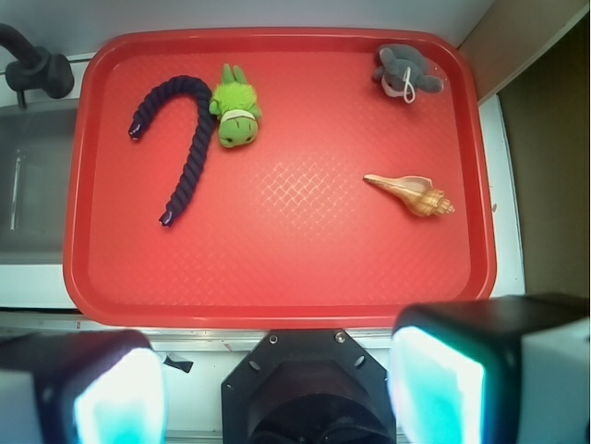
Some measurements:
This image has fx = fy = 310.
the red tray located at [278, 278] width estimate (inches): 15.8
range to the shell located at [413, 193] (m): 0.278
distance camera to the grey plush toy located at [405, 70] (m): 0.273
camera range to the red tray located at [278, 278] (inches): 11.2
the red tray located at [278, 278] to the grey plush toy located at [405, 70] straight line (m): 0.226
